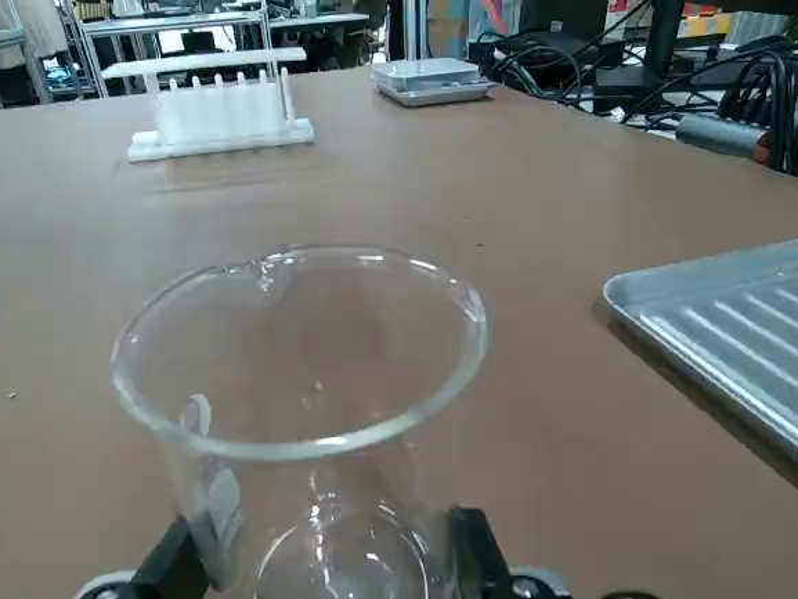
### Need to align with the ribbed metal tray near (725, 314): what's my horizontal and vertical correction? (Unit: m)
0.196 to the right, 0.050 up

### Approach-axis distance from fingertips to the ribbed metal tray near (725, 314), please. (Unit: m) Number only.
0.130

